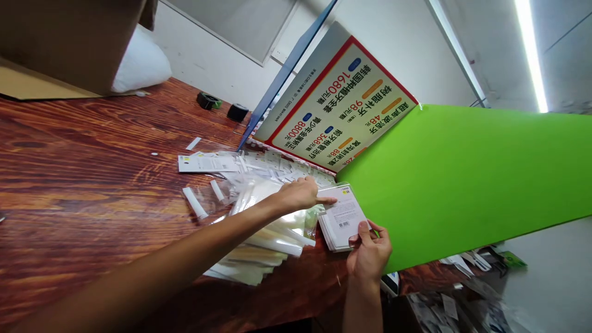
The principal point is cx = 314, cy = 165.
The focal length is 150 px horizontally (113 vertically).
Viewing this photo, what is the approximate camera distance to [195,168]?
387mm

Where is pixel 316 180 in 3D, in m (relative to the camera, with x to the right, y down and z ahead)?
(0.009, 0.095, 0.689)

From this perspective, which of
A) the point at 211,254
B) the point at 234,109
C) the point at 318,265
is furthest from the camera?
the point at 234,109

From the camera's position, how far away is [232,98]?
5.346ft

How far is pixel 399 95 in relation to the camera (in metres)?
0.601

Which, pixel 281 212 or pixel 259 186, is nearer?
pixel 281 212

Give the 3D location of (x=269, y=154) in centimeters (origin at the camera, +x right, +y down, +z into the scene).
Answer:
(-21.4, -6.5, 68.8)

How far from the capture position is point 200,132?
1.816ft

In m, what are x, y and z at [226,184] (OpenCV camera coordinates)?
(-0.241, 0.071, 0.398)

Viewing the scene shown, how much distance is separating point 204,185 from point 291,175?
294 mm

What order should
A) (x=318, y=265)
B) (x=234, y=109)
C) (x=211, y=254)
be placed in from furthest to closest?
(x=234, y=109) → (x=318, y=265) → (x=211, y=254)

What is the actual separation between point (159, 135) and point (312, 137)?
54.1 centimetres

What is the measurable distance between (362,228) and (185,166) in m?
0.477

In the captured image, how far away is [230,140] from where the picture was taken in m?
0.621

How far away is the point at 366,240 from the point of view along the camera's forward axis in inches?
11.17

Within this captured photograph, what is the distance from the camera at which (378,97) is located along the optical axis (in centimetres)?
60.2

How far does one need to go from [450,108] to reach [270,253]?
32.03 inches

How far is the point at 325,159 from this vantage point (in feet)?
2.717

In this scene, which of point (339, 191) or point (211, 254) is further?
point (339, 191)

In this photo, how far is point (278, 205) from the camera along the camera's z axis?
21.3cm

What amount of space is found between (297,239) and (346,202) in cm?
14.4

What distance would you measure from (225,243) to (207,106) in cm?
86.1
